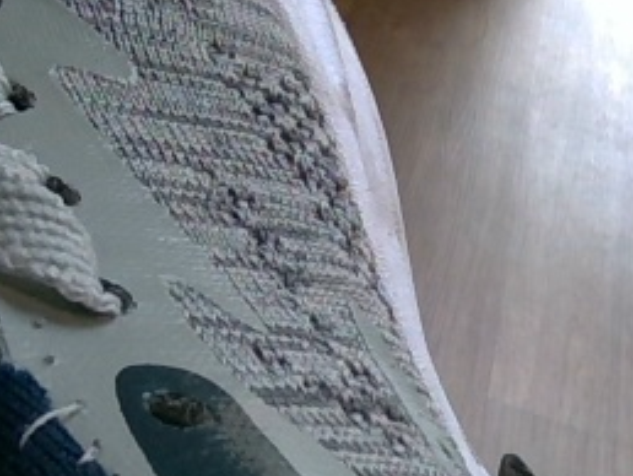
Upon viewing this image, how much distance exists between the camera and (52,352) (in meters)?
0.07

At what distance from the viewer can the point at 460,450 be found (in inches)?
3.49

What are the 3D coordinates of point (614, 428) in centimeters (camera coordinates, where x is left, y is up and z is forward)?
(-22.9, -14.6, 72.8)

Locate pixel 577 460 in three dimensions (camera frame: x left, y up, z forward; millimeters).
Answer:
(-192, -163, 698)

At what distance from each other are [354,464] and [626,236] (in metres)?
0.86

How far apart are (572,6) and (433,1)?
0.683ft

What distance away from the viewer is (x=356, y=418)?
0.08 meters

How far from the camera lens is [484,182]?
2.886 ft

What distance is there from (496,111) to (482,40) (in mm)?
122

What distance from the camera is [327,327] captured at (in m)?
0.09

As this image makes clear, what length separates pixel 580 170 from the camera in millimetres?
935

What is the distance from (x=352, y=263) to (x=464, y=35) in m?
0.98

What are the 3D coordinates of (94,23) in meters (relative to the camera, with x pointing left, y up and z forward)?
(0.024, 0.023, 0.108)

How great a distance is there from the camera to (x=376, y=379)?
0.09 m

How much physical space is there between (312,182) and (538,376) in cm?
66.9

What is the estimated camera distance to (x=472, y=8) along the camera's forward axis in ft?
3.58

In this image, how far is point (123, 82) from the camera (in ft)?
0.34
